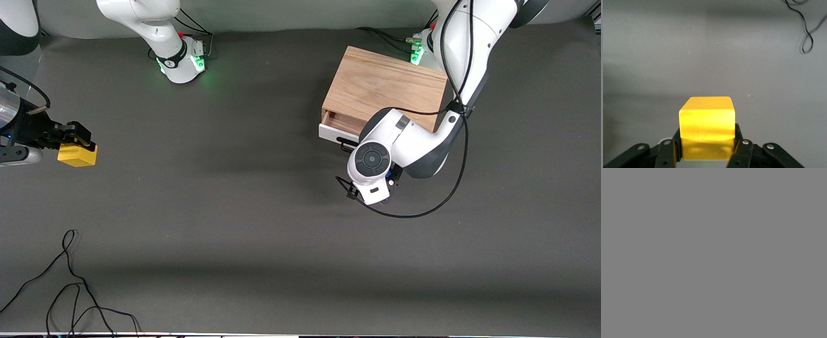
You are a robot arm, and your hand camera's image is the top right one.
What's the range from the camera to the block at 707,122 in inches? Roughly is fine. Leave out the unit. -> 5
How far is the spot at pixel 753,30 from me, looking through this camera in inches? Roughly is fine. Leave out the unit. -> 21
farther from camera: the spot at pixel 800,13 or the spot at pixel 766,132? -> spot at pixel 766,132
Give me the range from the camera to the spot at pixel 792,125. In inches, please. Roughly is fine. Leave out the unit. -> 24
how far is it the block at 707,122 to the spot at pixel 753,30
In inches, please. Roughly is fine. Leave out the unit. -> 20
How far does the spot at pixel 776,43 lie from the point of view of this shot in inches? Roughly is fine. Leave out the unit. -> 21
